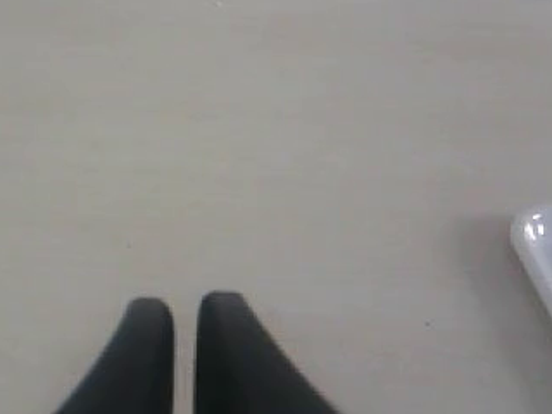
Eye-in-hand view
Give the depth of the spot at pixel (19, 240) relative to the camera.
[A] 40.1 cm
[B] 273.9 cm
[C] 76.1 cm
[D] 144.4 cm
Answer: [A]
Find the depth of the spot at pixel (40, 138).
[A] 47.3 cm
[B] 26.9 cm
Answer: [A]
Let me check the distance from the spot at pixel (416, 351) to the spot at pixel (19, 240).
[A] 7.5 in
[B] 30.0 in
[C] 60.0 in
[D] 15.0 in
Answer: [A]
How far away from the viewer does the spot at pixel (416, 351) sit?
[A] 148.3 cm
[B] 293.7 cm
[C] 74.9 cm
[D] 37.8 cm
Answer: [D]
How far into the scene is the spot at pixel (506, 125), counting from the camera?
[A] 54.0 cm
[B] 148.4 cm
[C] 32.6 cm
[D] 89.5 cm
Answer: [A]
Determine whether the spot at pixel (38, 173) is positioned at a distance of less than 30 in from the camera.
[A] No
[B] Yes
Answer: [B]
